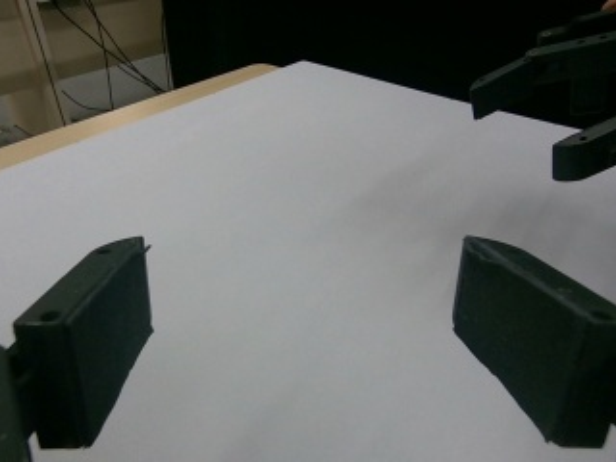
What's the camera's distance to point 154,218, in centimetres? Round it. about 34 cm
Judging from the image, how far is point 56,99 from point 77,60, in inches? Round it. about 7 in
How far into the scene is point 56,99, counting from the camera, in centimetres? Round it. about 149 cm
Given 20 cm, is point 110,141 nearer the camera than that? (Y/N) N
